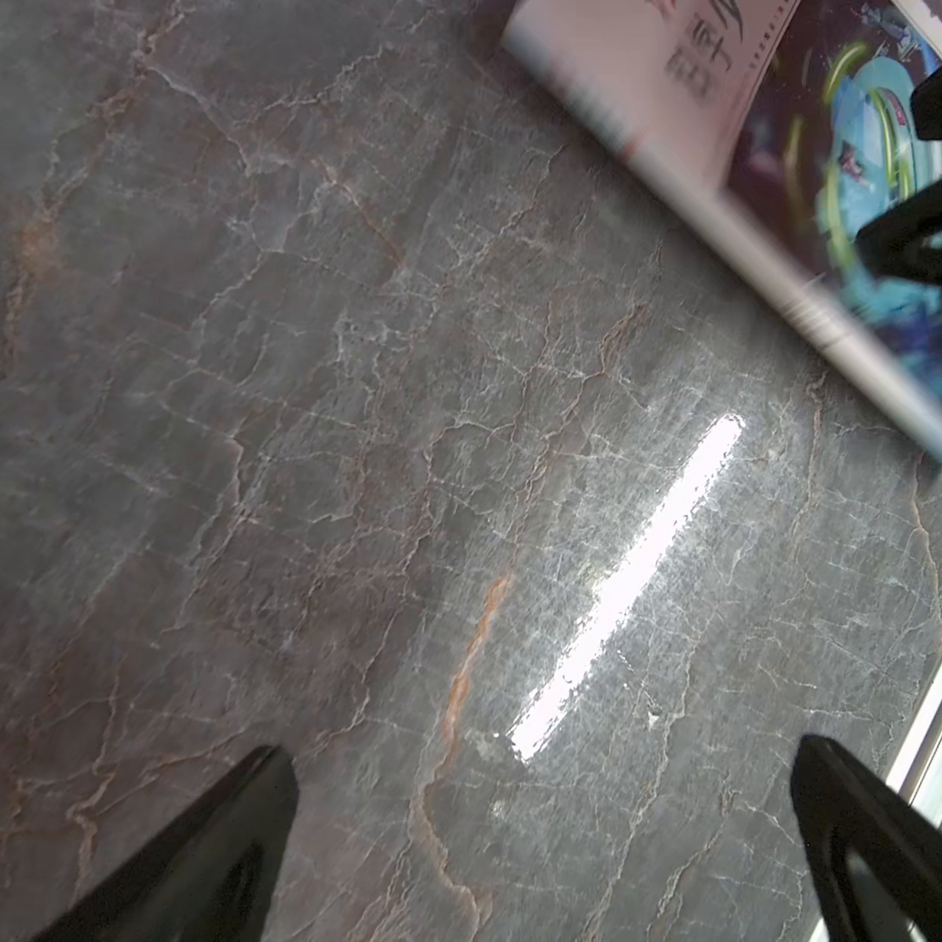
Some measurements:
1. fingers -> the book @ x=775, y=164: lateral, vertical, depth? Answer in inches. Just the number. Count left and down and forward as positive.
-3.8, -3.7, 7.4
